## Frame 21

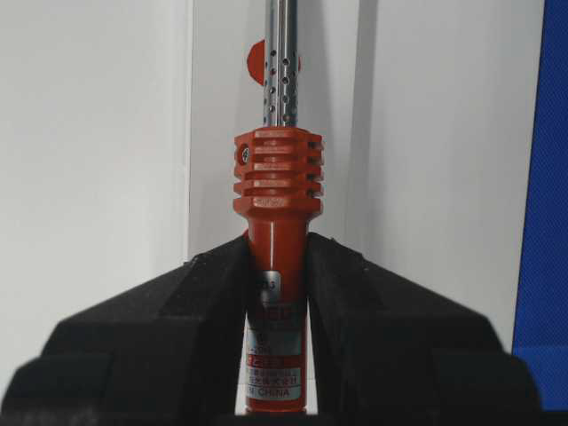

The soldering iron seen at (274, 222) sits 15.0 centimeters from the camera.
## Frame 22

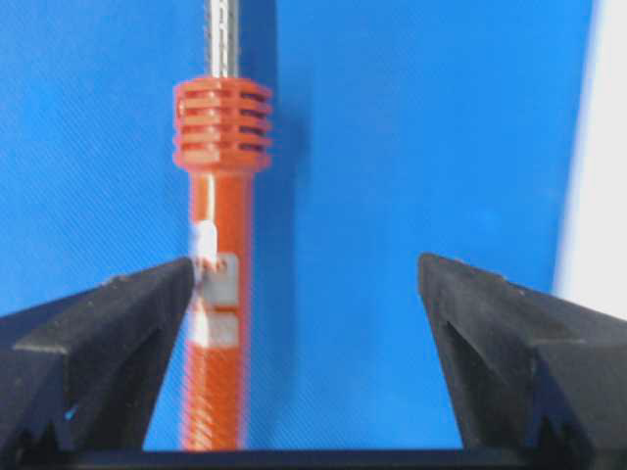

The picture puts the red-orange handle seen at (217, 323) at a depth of 15.9 centimeters.
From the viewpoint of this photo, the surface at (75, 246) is 18.3 centimeters away.
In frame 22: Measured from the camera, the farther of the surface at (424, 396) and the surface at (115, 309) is the surface at (424, 396).
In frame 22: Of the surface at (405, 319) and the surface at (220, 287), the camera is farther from the surface at (405, 319).
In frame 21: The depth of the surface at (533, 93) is 23.1 centimeters.
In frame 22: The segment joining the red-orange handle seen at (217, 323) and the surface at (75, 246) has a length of 5.4 centimeters.
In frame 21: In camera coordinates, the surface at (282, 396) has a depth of 14.8 centimeters.
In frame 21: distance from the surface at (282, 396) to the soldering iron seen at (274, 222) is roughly 4.5 centimeters
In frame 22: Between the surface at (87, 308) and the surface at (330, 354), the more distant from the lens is the surface at (330, 354).
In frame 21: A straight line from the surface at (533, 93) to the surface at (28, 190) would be 19.4 centimeters long.
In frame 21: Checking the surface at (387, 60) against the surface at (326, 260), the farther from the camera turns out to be the surface at (387, 60).
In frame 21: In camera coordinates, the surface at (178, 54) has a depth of 19.4 centimeters.
